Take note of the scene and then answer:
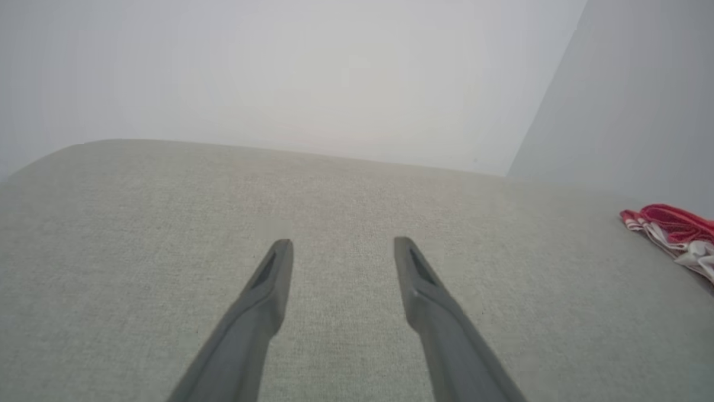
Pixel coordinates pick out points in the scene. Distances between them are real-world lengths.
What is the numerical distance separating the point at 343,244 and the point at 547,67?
0.635 metres

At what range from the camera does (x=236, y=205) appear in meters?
0.320

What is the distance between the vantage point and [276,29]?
544 millimetres

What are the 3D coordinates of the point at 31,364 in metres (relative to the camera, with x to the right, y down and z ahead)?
(-0.208, 0.105, 0.167)

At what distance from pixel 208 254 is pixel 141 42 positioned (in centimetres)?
52.9

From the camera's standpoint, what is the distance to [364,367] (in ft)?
0.660

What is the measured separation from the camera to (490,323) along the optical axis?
242 millimetres

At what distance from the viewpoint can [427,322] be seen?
0.256ft

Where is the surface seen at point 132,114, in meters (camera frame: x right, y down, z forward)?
(-0.484, -0.187, 0.596)

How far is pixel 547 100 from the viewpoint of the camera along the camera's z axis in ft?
2.158

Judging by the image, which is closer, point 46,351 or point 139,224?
point 46,351

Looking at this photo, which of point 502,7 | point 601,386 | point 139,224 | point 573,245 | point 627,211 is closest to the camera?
point 601,386

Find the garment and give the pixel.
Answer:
(686, 240)

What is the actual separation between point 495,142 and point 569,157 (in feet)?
0.622

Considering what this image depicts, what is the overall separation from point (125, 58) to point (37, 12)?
0.532 ft

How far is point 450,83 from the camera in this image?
24.69 inches

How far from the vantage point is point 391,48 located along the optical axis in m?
0.578

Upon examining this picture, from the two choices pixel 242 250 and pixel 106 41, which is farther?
pixel 106 41
